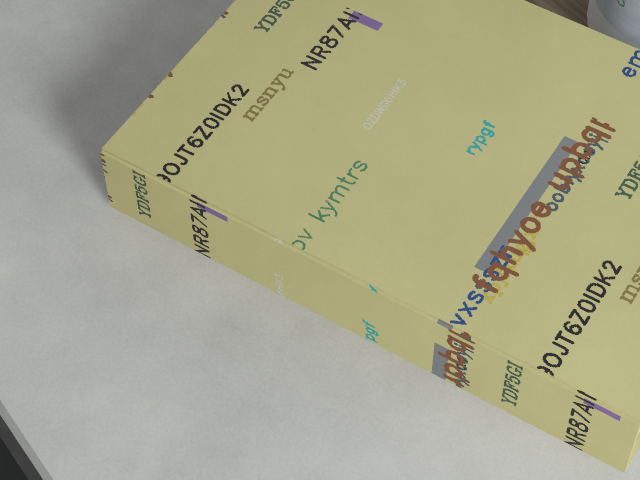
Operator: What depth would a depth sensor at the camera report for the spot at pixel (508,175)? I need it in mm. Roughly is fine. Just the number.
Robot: 476
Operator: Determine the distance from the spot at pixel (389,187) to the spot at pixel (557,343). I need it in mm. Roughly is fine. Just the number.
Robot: 69
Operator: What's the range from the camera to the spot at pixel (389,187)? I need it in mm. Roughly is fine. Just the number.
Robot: 474
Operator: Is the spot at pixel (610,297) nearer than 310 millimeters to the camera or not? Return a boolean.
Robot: False
